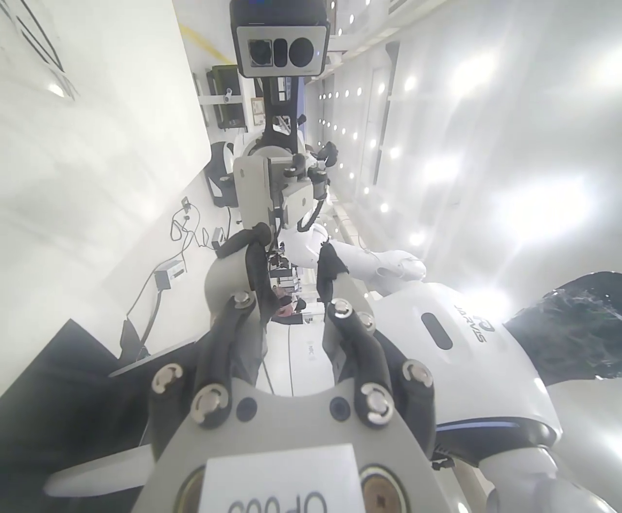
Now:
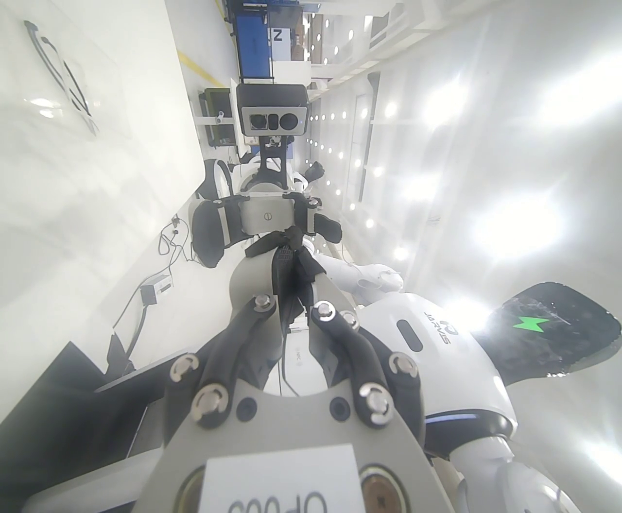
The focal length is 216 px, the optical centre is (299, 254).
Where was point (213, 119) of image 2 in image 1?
[221, 97]
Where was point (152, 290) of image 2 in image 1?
[166, 275]
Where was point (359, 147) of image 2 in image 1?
[375, 126]
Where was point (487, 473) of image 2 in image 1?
[524, 487]
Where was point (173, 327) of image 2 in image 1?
[187, 311]
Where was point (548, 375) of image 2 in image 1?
[597, 377]
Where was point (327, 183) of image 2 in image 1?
[340, 166]
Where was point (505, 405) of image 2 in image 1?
[548, 413]
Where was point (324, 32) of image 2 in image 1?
[338, 1]
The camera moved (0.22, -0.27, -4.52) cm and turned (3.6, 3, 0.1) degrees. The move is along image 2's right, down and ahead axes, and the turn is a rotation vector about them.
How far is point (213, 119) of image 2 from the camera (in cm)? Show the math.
In image 1: (221, 97)
Lens distortion: small
With the camera's turn undone = (221, 97) rotated by (-3.6, -3, -0.1) degrees = (211, 114)
Shift in y = 114 - 119 = -5 px, too small to triangulate
Estimated depth ≈ 189.4 cm
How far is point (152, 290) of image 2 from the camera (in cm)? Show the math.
In image 1: (166, 275)
Lens distortion: small
With the camera's turn undone = (166, 275) rotated by (-3.6, -3, -0.1) degrees = (149, 290)
Shift in x = 149 - 152 = -3 px, too small to triangulate
Estimated depth ≈ 142.1 cm
